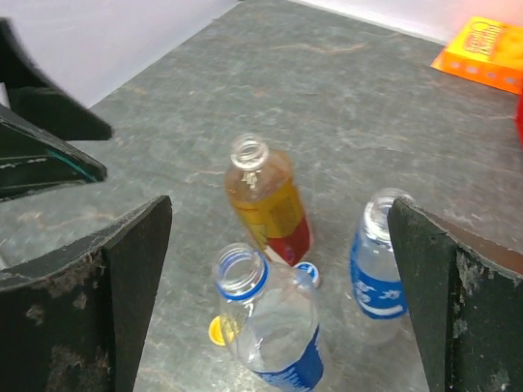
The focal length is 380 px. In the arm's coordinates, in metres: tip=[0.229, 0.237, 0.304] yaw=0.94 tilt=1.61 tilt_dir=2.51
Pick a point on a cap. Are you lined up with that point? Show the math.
Cap: at (306, 266)
Spot straight below the gripper: (315, 318)
Offset right in the image ≈ -0.020 m
Offset up in the image ≈ 0.108 m
Image right, in the arm's axes = (cos(yaw), sin(yaw)) = (cos(0.94), sin(0.94)) = (0.590, 0.808)
Image up, in the arm's axes = (-sin(yaw), cos(yaw)) = (-0.808, 0.590)
Move = offset right · image right + offset up · image up = -0.020 · (0.590, 0.808) + 0.108 · (-0.808, 0.590) = (-0.099, 0.048) m
New position = tip + move = (0.229, 0.237) + (-0.099, 0.048) = (0.130, 0.285) m
Distance to move = √((-0.099)² + 0.048²) = 0.110 m
Lined up (within 0.02 m)? 0.110 ≥ 0.02, so no
